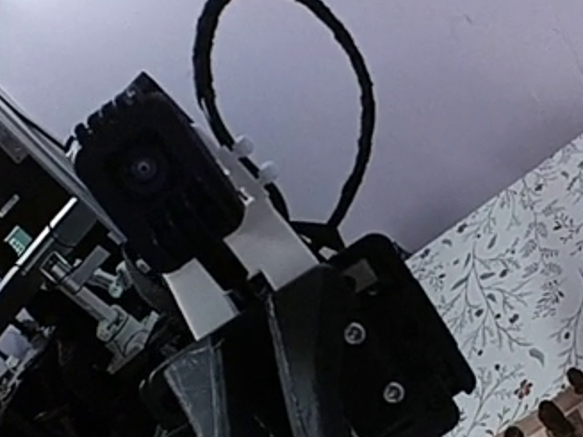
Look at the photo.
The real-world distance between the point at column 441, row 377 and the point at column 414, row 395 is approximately one centimetre.
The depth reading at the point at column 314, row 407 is twelve centimetres.
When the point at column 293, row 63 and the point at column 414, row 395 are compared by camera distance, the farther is the point at column 293, row 63.
